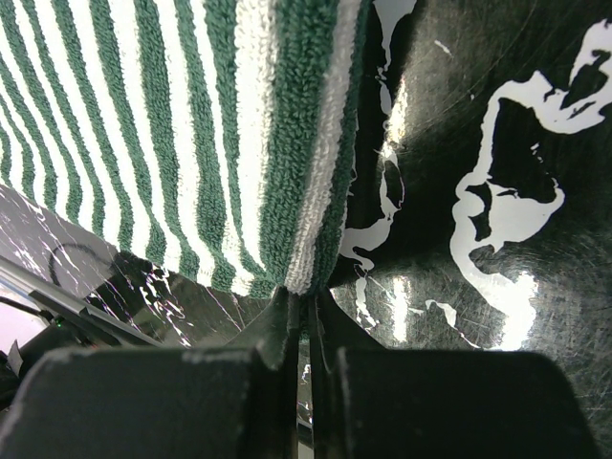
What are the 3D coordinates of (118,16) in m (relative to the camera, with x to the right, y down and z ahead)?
(-0.056, -0.063, 0.108)

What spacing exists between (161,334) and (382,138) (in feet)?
0.929

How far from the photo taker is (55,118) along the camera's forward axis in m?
0.160

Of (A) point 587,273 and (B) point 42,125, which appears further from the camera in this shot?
(B) point 42,125

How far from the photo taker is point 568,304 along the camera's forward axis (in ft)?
0.322

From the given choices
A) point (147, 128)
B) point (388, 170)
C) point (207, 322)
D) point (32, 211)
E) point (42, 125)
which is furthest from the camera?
point (32, 211)

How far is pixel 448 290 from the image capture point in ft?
0.385

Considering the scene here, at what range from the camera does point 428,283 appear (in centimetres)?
12.0

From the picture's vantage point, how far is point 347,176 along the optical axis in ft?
0.340

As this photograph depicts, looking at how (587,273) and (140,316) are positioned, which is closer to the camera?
(587,273)

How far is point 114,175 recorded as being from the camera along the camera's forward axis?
0.162 m

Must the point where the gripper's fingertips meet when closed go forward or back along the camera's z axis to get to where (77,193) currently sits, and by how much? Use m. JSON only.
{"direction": "forward", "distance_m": 0.038}

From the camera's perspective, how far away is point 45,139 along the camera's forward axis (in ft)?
0.576

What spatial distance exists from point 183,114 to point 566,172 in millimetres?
105

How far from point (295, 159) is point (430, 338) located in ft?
0.276

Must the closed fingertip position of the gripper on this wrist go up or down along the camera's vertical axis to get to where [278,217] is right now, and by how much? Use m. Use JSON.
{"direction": "up", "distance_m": 0.024}

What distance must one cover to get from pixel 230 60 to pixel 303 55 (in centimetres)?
2.1

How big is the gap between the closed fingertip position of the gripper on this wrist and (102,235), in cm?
11.3

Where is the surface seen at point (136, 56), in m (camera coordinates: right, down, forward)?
(-0.054, -0.055, 0.114)

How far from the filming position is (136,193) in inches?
6.30

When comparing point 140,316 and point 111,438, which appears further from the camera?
point 140,316

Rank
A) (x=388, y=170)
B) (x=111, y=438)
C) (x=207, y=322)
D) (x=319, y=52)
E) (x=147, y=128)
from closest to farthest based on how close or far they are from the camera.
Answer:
(x=111, y=438) → (x=319, y=52) → (x=388, y=170) → (x=147, y=128) → (x=207, y=322)

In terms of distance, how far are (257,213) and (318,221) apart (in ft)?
0.061

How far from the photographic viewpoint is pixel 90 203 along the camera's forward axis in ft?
0.607

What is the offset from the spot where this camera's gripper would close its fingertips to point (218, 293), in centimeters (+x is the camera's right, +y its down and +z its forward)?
(-4.8, 1.3, 5.7)

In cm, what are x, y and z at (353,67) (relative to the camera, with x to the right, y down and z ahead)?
(1.0, -3.8, 8.6)

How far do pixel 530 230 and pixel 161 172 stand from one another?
12.4cm
